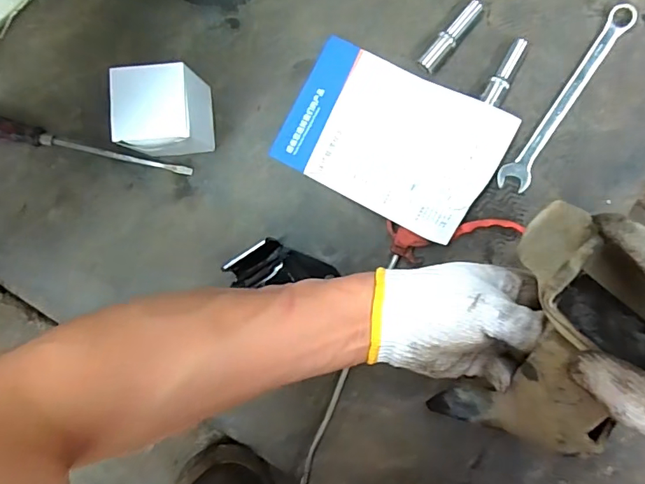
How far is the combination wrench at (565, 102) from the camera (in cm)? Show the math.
Opposite edges: (631, 4), (502, 188)
Physical size parallel to the image plane: about 21.7 cm
Size in the image = sqrt((631 - 502)^2 + (188 - 4)^2) = 225 px
Focal length: about 480 px
Depth = focal length * physical size / size in the image = 480 * 21.7 / 225 = 46.3 cm
